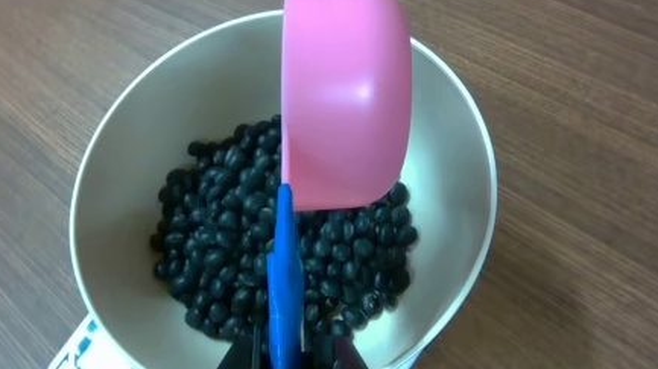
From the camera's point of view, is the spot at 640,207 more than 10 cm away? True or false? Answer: True.
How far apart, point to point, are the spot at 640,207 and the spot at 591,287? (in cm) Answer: I'd say 5 cm.
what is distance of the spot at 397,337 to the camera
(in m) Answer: 0.20 m.
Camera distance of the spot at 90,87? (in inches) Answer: About 14 in from the camera.
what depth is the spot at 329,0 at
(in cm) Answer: It's roughly 14 cm from the lens.
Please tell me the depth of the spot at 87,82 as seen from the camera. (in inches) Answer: Approximately 14 in.
